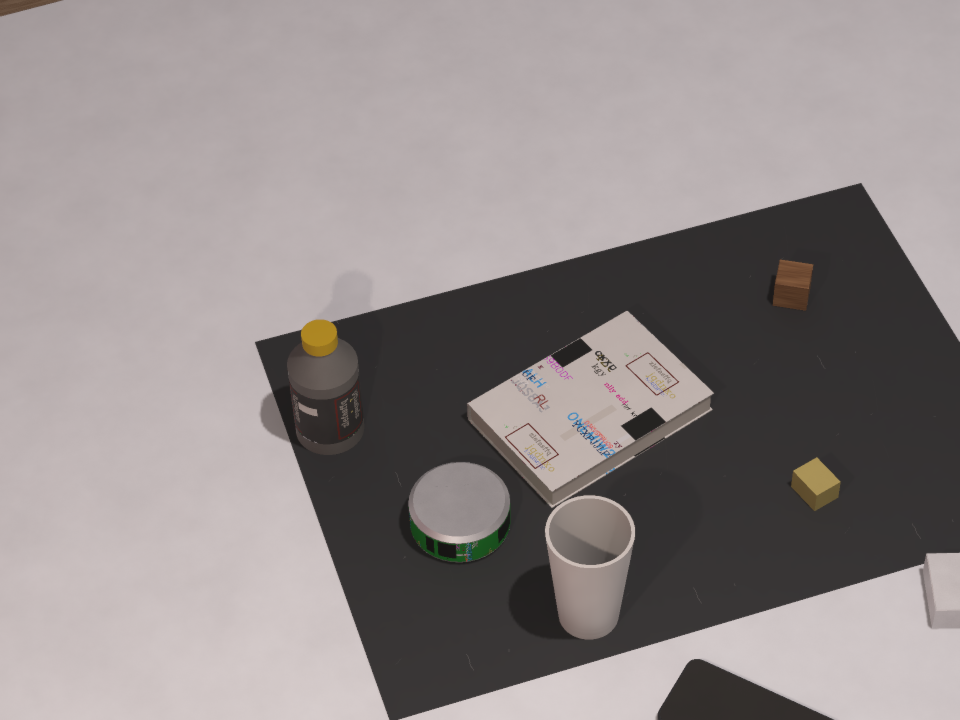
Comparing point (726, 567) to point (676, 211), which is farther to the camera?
point (676, 211)

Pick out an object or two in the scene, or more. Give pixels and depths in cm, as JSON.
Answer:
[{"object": "block", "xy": [815, 484], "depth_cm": 196.6}, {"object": "bottle", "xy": [325, 390], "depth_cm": 196.1}]

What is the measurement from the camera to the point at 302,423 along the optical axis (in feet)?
6.584

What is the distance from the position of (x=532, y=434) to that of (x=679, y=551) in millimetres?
164

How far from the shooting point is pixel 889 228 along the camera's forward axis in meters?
2.186

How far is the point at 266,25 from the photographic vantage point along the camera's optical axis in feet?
7.850

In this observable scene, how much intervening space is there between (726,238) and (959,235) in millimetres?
217

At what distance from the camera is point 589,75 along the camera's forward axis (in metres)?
2.332

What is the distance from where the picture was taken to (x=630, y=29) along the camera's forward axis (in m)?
2.375

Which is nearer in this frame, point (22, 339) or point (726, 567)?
point (726, 567)

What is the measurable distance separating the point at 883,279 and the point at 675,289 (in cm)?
19.1

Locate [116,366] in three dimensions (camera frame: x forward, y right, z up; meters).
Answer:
(2.100, -0.327, -0.006)

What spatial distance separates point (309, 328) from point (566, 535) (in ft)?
0.928

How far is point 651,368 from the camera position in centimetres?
205.1

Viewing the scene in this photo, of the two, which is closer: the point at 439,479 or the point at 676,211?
the point at 439,479

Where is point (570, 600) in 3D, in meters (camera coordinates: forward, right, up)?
(1.853, 0.072, -0.191)

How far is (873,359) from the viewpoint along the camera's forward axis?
2082 millimetres

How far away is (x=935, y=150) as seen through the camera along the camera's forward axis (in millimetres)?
2251
